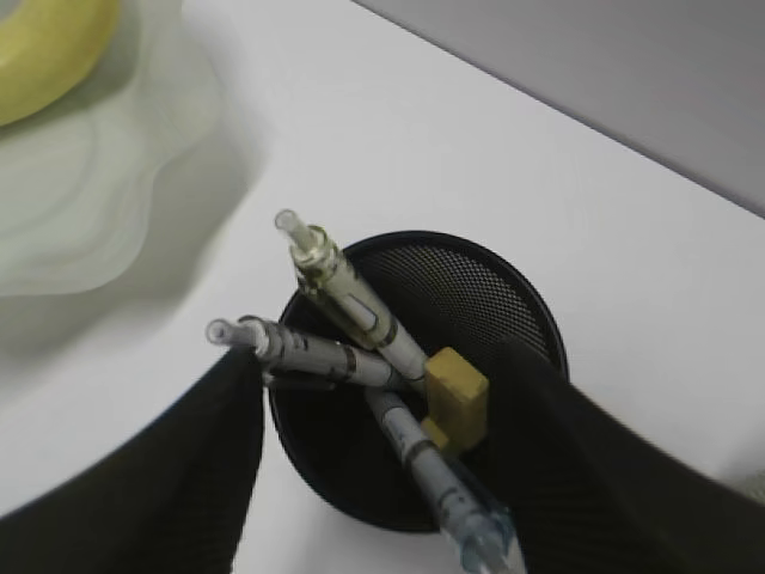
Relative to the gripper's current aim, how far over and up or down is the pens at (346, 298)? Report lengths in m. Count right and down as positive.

(-0.008, 0.000)

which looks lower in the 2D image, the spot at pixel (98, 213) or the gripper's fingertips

the gripper's fingertips

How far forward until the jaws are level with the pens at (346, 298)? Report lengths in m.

0.040

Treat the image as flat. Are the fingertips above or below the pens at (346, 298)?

below

